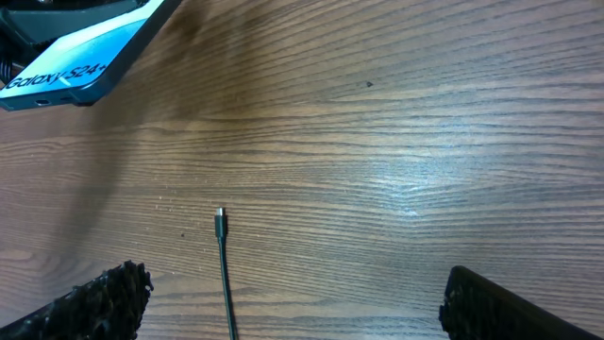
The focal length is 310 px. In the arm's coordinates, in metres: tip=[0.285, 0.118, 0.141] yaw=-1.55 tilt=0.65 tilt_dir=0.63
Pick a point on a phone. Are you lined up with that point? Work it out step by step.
Phone: at (76, 71)
Spot straight below the gripper: (378, 231)
Error right in the picture: about -0.115 m
Error up in the picture: about 0.085 m
Picture right, in the arm's axes = (cos(yaw), sin(yaw)) = (cos(-1.55), sin(-1.55)) = (0.021, -1.000)
Picture up, in the arm's axes = (-sin(yaw), cos(yaw)) = (1.000, 0.021)
Move = error right * picture right + error up * picture up = -0.115 * (0.021, -1.000) + 0.085 * (1.000, 0.021) = (0.083, 0.117) m
Goal = tip + move = (0.285, 0.118) + (0.083, 0.117) = (0.368, 0.235) m
Length of the move = sqrt(0.083^2 + 0.117^2) = 0.143 m
Lined up (within 0.02 m)? 0.143 >= 0.02, so no
